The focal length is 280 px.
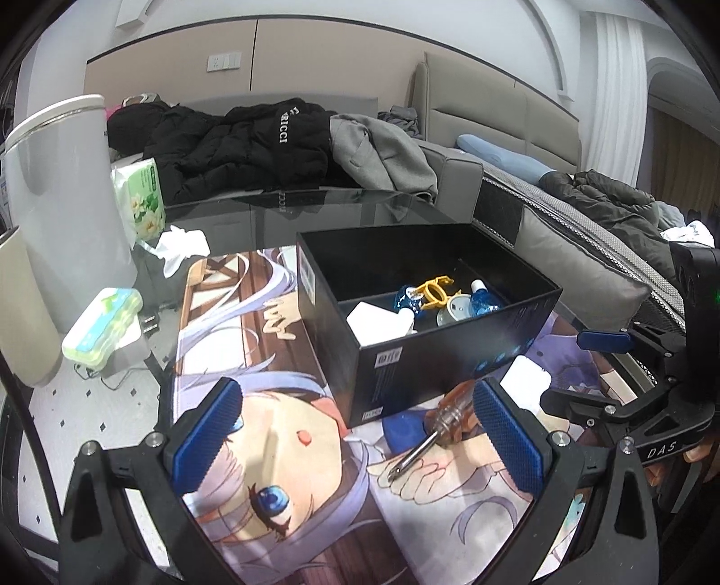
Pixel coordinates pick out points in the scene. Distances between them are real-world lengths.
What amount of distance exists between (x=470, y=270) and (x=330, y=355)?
179mm

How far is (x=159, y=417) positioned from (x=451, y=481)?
7.40 inches

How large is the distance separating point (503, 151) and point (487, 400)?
1.422 metres

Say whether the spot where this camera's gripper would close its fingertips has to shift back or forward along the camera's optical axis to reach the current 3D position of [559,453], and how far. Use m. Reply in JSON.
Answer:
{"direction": "back", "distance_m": 0.076}

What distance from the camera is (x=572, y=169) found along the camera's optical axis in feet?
5.613

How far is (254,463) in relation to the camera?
12.8 cm

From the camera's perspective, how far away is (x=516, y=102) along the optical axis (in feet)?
4.231

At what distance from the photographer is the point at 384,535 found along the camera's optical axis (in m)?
0.102

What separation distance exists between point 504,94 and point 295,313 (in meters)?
1.965

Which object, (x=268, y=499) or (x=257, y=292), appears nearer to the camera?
(x=268, y=499)

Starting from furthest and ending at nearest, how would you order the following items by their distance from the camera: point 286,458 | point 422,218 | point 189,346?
1. point 422,218
2. point 189,346
3. point 286,458

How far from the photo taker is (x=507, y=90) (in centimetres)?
123.3

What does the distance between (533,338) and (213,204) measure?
54.1 cm

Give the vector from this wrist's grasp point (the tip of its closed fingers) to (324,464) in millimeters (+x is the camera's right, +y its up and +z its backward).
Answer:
(-19, -58, -4)

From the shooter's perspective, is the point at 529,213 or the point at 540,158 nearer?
the point at 529,213

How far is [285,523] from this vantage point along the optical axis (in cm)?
10.3

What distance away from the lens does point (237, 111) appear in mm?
801

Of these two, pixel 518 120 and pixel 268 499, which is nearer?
pixel 268 499

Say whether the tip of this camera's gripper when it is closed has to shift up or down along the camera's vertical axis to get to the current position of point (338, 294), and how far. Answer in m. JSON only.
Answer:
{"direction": "up", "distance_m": 0.039}

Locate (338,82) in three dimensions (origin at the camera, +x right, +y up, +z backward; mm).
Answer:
(-102, 1130, -1110)

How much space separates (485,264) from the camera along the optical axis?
0.806ft

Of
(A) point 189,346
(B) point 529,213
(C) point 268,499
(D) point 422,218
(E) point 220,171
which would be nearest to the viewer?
(C) point 268,499

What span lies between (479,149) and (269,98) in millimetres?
1063

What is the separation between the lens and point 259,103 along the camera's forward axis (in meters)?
1.019

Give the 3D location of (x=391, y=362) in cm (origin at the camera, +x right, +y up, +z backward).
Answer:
(1.5, -2.9, -12.5)

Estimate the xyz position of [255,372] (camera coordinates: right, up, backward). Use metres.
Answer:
(-0.072, -0.051, -0.180)

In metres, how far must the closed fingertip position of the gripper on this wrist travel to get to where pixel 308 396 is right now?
0.059
